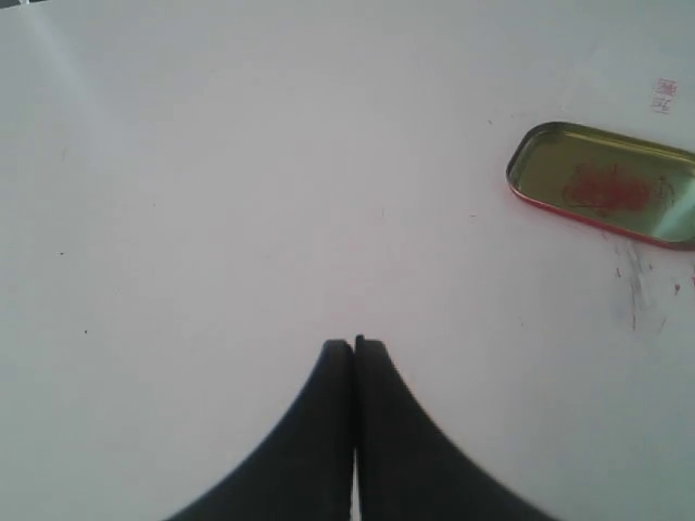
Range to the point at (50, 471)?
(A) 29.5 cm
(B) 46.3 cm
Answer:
A
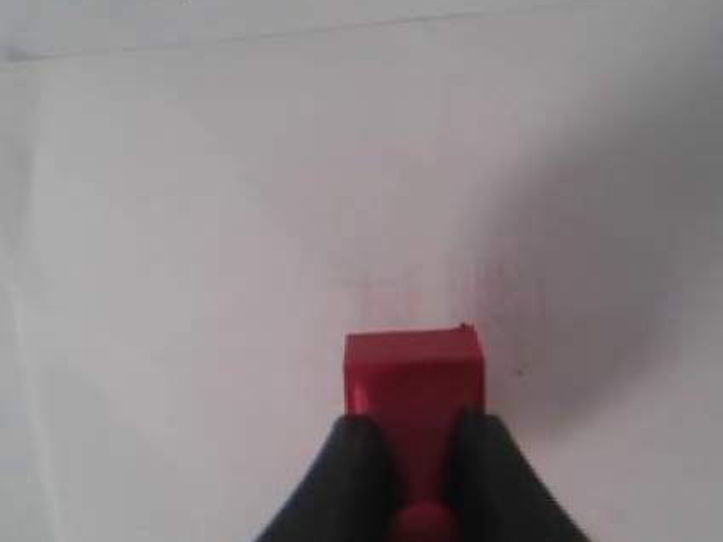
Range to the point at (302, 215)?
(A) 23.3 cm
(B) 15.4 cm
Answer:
B
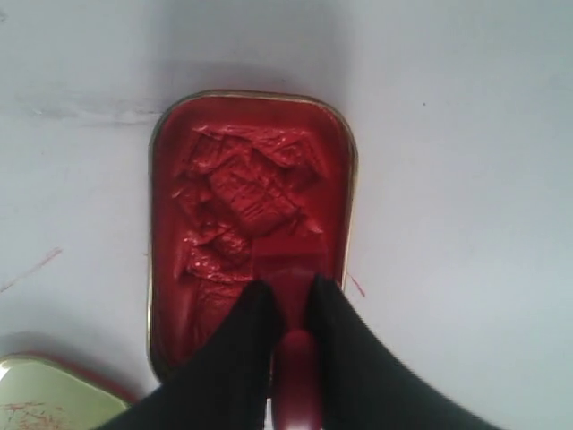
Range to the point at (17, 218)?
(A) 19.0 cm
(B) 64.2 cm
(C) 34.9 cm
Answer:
A
